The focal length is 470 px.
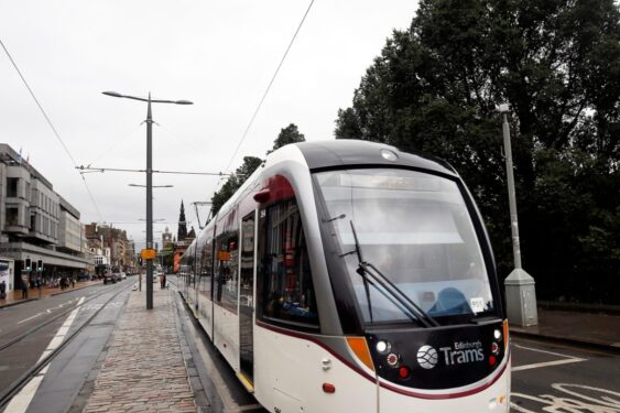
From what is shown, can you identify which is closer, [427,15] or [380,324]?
[380,324]

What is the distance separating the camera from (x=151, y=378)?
7.86 m

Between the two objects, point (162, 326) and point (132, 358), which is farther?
point (162, 326)

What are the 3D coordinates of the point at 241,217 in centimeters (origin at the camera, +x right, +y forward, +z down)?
(-97, 685, 17)

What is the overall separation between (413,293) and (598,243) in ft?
48.6

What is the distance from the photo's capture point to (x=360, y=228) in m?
4.30

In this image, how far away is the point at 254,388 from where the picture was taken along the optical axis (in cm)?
533

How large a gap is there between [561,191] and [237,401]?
598 inches

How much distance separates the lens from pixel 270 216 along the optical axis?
528 cm

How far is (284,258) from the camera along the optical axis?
4.79m

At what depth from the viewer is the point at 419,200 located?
15.3 feet

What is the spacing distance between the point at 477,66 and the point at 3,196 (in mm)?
47115

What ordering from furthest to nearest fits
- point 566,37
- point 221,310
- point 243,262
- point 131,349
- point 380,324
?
point 566,37, point 131,349, point 221,310, point 243,262, point 380,324

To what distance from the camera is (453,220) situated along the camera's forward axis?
4711 mm

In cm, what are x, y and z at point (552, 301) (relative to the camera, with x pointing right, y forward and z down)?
(895, 1661, 350)

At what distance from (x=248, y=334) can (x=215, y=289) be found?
370 centimetres

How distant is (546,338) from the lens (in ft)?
35.3

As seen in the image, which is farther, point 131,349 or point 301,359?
point 131,349

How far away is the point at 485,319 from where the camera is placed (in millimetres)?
4184

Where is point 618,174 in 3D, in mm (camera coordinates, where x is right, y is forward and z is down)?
(11687, 17086, -1213)

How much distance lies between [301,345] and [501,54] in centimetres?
1857

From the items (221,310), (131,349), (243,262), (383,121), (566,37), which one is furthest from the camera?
(383,121)

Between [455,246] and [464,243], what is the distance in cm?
13
